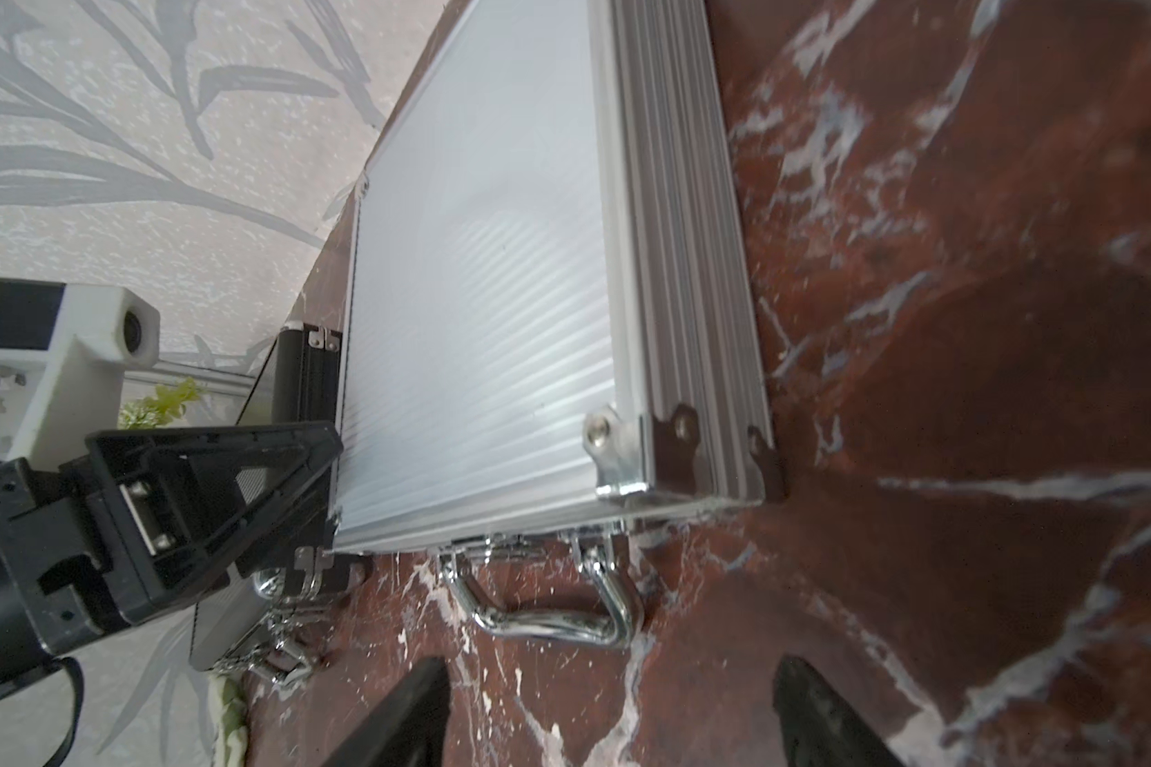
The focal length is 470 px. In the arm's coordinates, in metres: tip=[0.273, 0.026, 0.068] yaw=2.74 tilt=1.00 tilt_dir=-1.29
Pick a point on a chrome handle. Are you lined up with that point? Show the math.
Chrome handle: pixel (610, 630)
Spot straight below the gripper: (756, 633)
Error right in the picture ≈ -0.055 m
Error up in the picture ≈ -0.006 m
Picture right, in the arm's axes = (cos(yaw), sin(yaw)) = (cos(2.74), sin(2.74)) = (-0.920, 0.391)
Picture up, in the arm's axes = (-sin(yaw), cos(yaw)) = (-0.391, -0.920)
Move = error right × picture right + error up × picture up = -0.055 × (-0.920, 0.391) + (-0.006) × (-0.391, -0.920) = (0.053, -0.016) m
Goal = tip + move = (0.273, 0.026) + (0.053, -0.016) = (0.326, 0.010) m
Length of the move = √(0.053² + (-0.016)²) = 0.055 m
Lined up (within 0.02 m)? 0.055 ≥ 0.02, so no
